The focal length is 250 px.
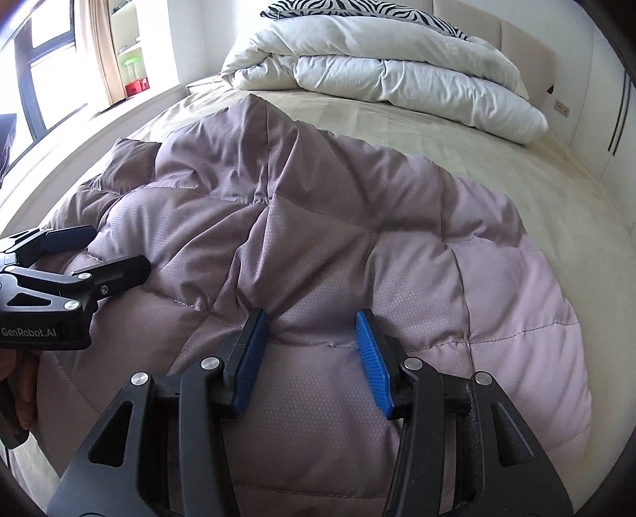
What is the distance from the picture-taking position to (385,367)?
74mm

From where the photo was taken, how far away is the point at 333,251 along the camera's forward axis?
129mm

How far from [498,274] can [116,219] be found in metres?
0.267

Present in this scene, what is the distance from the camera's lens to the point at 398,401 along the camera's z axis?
0.207 feet

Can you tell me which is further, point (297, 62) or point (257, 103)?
point (297, 62)

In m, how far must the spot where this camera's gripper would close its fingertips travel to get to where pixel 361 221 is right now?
0.067

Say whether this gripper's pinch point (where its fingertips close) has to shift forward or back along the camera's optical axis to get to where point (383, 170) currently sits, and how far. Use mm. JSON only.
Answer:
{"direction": "forward", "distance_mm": 29}

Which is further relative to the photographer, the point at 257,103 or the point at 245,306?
the point at 257,103

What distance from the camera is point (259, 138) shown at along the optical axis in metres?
0.141

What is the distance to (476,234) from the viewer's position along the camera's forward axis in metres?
0.153

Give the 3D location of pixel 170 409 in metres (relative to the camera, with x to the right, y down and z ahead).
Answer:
(-0.046, 0.050, 0.058)

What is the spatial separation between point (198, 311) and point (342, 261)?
0.079 m

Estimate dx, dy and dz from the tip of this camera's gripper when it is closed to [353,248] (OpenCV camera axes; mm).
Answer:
(22, -40, 6)

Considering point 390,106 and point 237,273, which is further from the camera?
point 390,106

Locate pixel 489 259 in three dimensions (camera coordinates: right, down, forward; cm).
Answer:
(11.8, 0.3, 13.1)

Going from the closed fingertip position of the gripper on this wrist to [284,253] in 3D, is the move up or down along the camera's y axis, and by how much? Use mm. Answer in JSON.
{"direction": "up", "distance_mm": 37}

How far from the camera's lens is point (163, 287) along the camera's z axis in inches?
4.71

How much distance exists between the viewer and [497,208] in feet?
0.521

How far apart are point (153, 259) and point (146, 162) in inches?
5.51

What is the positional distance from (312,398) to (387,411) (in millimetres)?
37

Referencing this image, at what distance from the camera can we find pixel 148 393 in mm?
55

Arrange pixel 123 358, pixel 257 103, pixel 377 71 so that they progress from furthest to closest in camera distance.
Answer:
pixel 377 71, pixel 257 103, pixel 123 358

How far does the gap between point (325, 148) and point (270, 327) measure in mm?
114

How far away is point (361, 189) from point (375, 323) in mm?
90

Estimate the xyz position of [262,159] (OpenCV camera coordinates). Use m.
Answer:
(-0.031, -0.059, 0.143)

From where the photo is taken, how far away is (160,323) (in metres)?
0.103

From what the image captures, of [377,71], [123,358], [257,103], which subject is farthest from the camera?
[377,71]
